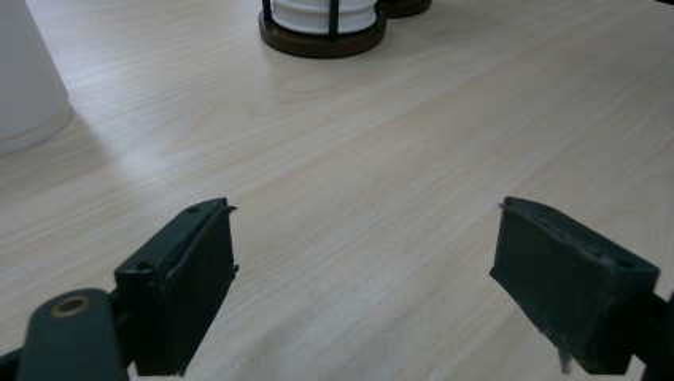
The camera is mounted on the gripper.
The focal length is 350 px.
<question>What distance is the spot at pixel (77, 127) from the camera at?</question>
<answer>19.7cm</answer>
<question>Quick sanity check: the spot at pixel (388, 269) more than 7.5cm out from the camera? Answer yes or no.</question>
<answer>Yes</answer>
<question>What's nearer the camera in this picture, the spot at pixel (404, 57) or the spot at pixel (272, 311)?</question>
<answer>The spot at pixel (272, 311)</answer>
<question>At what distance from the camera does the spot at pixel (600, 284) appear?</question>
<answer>6.3cm</answer>
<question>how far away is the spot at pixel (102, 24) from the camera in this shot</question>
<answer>29.5cm</answer>
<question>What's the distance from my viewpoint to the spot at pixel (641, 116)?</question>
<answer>22.2cm</answer>
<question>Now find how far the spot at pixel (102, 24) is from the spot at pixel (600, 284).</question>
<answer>37.7cm</answer>
